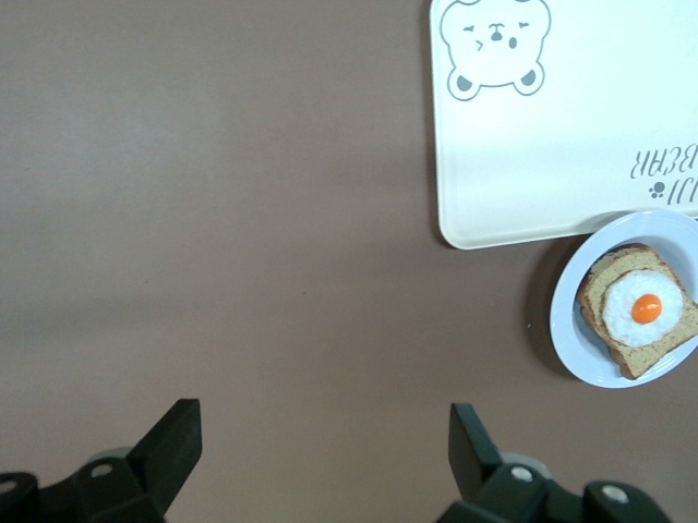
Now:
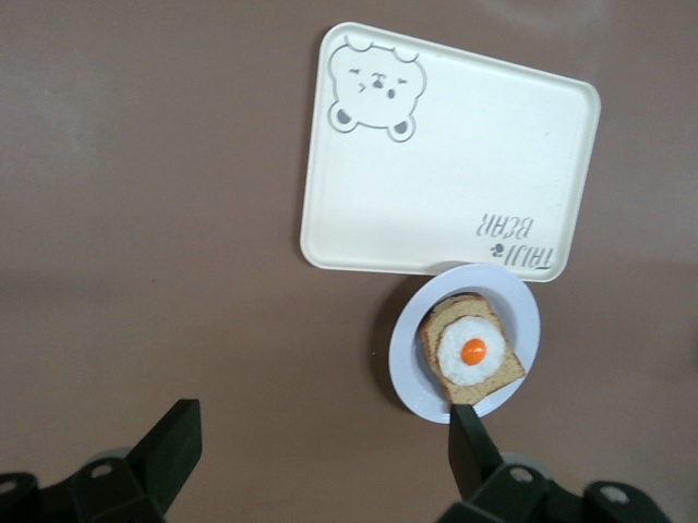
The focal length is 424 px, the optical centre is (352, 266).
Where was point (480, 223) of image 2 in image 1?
[633, 164]
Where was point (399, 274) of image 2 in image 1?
[548, 239]
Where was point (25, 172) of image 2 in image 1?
[178, 214]
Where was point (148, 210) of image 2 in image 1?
[289, 226]
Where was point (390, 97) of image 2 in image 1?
[512, 47]
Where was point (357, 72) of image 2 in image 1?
[471, 29]
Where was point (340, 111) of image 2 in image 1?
[460, 78]
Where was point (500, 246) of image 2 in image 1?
[659, 185]
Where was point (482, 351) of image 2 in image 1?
[657, 307]
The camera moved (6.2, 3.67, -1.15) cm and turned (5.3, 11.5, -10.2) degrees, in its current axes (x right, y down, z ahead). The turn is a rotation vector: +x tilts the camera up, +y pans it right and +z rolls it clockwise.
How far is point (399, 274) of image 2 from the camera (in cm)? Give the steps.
Match in image 1: (548, 239)
Lens distortion: small
With the camera's turn undone = (548, 239) rotated by (-5.3, -11.5, 10.2) degrees = (451, 304)
Parallax in x = 451 − 399 = 52 px
Pixels from centre = 451 − 352 = 99 px
Depth = (focal length × move right − pixels from centre × move ahead) / parallax = (424 × 6.2 − 99 × (-1.15)) / 52 = (2628.8 − (-113.85)) / 52 = 2742.65 / 52 = 52.7 cm
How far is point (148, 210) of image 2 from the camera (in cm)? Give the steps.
Match in image 1: (289, 226)
Lens distortion: small
With the camera's turn undone = (289, 226) rotated by (-5.3, -11.5, 10.2) degrees = (204, 245)
Parallax in x = 204 − 148 = 56 px
Pixels from centre = 204 − 352 = -148 px
Depth = (focal length × move right − pixels from centre × move ahead) / parallax = (424 × 6.2 − (-148) × (-1.15)) / 56 = (2628.8 − 170.2) / 56 = 2458.6 / 56 = 43.9 cm
